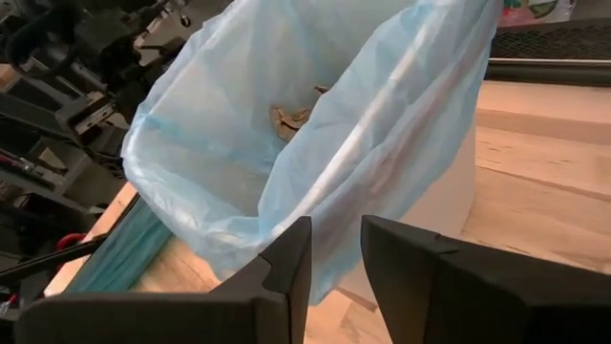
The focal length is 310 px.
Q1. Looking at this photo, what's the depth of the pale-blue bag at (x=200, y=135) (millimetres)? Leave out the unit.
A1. 246

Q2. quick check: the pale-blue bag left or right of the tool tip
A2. left

